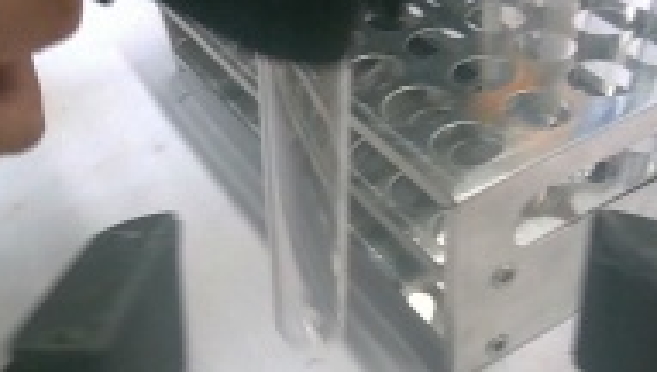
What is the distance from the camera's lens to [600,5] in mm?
237

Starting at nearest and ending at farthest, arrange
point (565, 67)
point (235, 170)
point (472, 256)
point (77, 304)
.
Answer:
point (77, 304) → point (472, 256) → point (565, 67) → point (235, 170)

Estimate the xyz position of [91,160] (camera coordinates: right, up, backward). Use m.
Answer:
(-0.108, 0.011, -0.346)

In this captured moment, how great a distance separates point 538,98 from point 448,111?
0.025 meters

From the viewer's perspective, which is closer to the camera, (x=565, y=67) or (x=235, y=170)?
(x=565, y=67)

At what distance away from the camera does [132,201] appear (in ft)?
1.045

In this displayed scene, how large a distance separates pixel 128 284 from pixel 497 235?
133 millimetres

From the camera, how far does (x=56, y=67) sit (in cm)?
41.6

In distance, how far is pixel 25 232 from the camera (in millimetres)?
313

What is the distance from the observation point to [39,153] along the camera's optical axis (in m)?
0.356

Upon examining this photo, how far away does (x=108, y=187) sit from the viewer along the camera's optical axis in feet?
1.080

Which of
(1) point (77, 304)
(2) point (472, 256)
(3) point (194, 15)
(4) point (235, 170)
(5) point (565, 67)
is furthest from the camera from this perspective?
(4) point (235, 170)

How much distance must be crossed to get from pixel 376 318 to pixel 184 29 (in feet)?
0.561

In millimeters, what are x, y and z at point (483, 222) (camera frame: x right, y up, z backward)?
(40, -10, -192)

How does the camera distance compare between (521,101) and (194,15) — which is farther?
(521,101)

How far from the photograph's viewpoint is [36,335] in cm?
7.3

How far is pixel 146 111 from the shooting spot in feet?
1.217

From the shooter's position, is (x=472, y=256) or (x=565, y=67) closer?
(x=472, y=256)

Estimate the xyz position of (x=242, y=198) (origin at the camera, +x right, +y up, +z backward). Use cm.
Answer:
(-3.6, -0.6, -31.2)

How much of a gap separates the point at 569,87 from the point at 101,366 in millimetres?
172

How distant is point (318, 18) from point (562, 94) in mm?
124

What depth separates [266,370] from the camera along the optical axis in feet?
0.791
